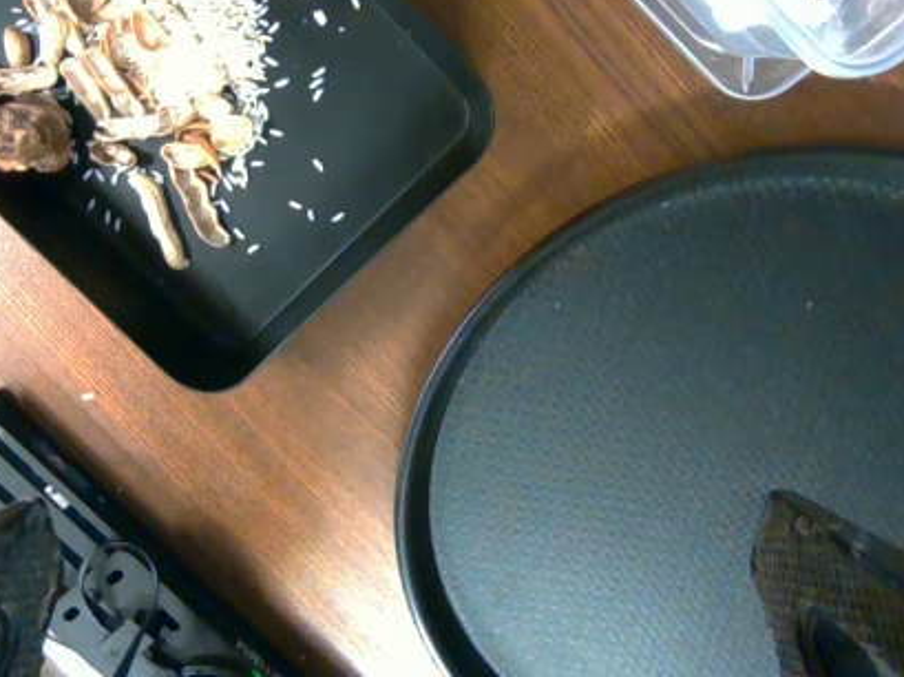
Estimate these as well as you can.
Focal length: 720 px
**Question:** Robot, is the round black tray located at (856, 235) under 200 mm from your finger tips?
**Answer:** nope

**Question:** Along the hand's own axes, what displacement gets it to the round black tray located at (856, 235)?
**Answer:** right 198 mm / down 50 mm / forward 225 mm

